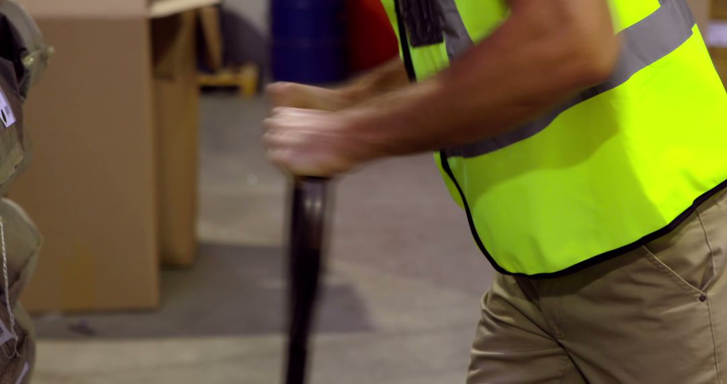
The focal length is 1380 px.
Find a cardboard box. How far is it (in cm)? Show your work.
Pixel: (93, 168)
Edge pixels: (91, 308), (95, 20)
Apparent size = √((95 − 91)² + (308 − 20)²) = 288 px
True size ≈ 85.0 cm
Depth = focal length × true size / apparent size = 1380 × 85.0 / 288 = 407.3 cm
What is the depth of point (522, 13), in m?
1.744
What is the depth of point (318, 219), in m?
1.799
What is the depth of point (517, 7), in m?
1.751
